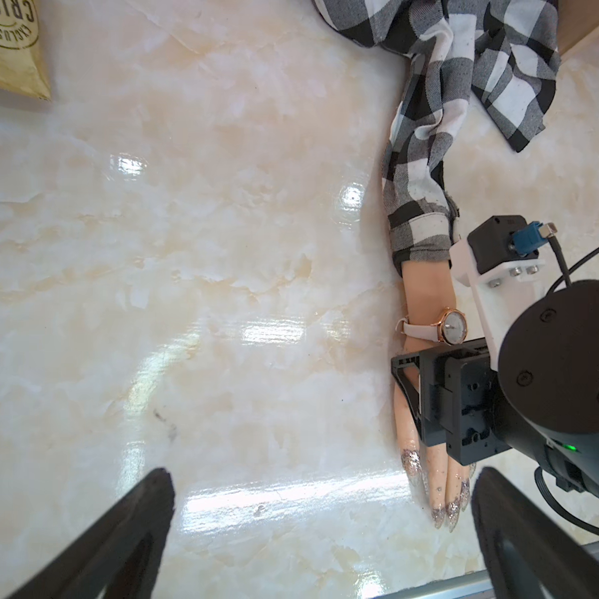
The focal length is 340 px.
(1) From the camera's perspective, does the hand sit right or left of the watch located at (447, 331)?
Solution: left
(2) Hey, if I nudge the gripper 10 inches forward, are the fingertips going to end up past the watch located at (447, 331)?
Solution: Yes.
